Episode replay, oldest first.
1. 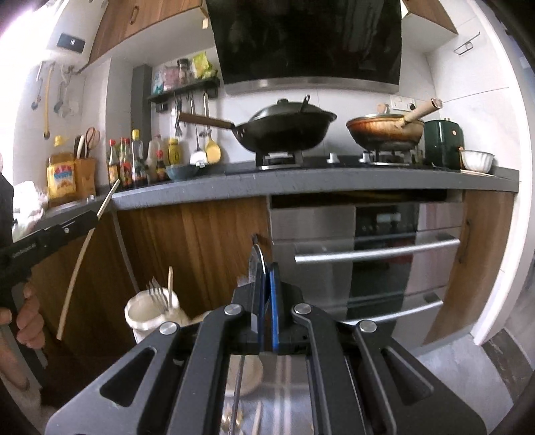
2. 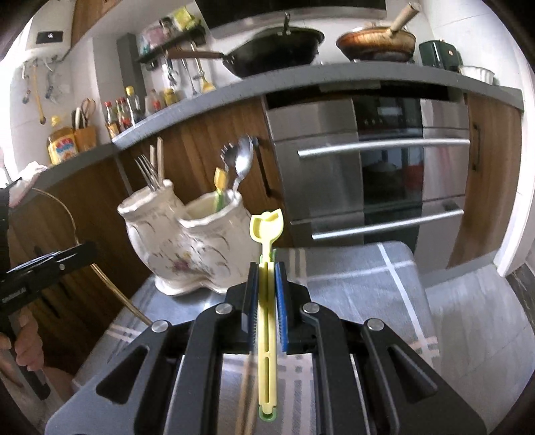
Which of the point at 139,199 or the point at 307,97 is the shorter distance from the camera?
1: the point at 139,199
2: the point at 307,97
1
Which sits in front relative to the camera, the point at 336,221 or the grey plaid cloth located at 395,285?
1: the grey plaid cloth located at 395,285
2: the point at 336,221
1
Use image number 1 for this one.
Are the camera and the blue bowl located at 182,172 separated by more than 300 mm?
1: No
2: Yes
2
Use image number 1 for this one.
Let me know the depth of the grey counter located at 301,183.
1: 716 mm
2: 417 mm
2
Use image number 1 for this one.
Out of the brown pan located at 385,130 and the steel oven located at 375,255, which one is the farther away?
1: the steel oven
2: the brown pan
2
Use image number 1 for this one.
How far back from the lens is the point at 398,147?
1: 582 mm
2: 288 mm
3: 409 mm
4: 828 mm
1
